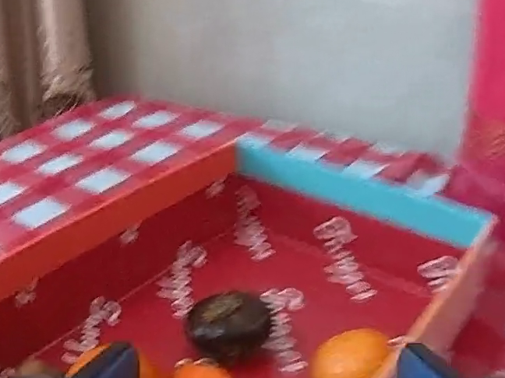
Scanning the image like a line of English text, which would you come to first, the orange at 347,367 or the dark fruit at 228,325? the dark fruit
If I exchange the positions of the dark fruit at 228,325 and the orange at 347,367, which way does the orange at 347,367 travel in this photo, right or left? left
